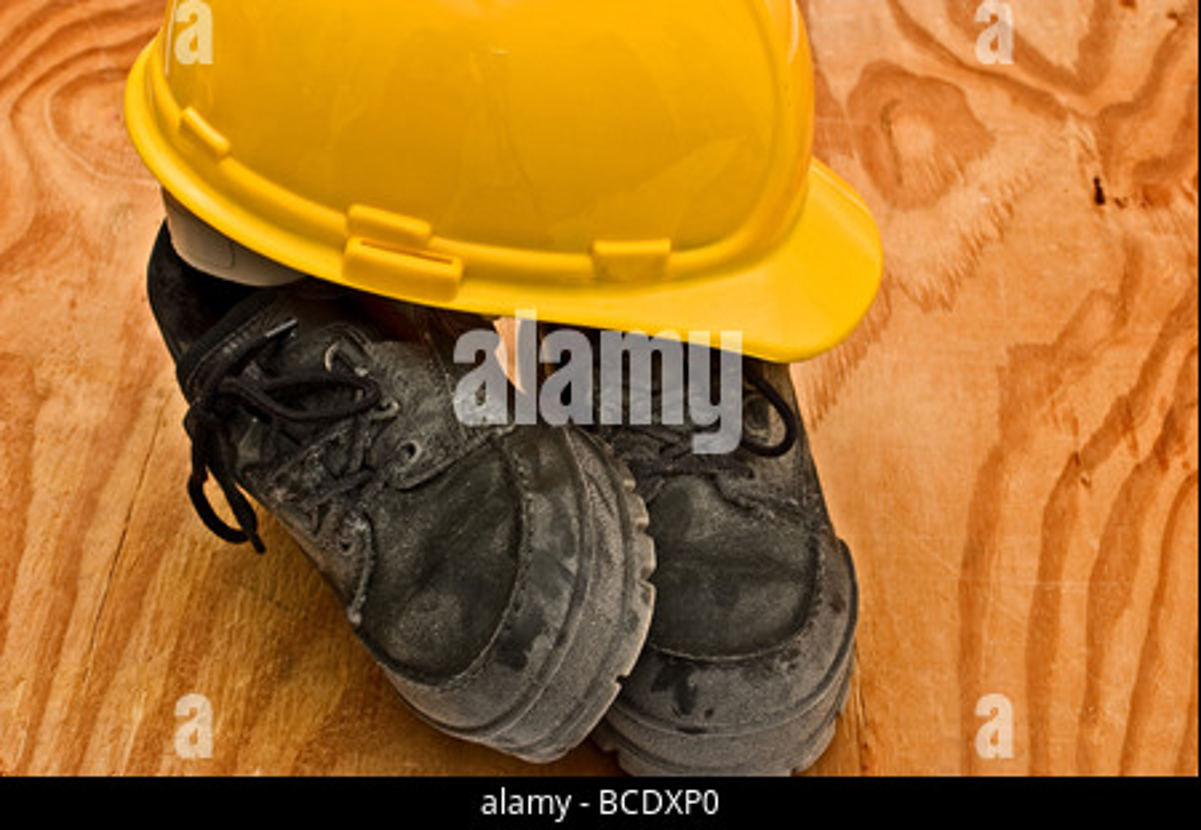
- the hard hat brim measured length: 29 cm
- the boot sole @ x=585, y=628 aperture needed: 11 cm
